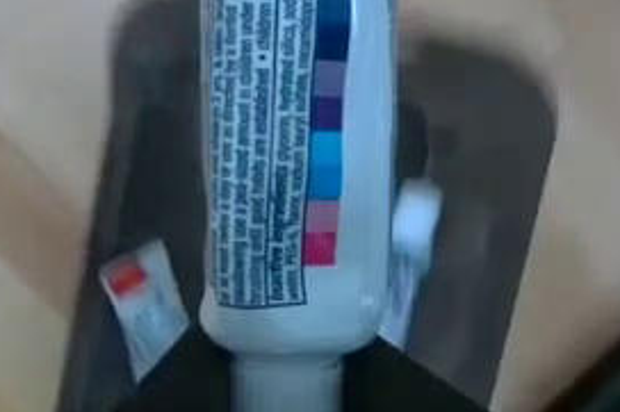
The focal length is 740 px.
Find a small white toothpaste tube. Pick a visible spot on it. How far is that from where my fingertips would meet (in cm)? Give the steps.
Where the fingertips would meet: pixel (284, 352), depth: about 10.9 cm
Small white toothpaste tube: pixel (297, 78), depth: about 8.1 cm
Forward = object depth - fingertip depth = 8.1 - 10.9 = -2.8 cm
Right of the fingertips: about -0.1 cm
Down from the fingertips: about -3.5 cm
Straight-line distance = sqrt(forward^2 + right^2 + down^2) = sqrt((-2.8)^2 + (-0.1)^2 + (-3.5)^2) = 4.5 cm
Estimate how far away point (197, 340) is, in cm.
9.6
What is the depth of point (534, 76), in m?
0.31
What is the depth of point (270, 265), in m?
0.08
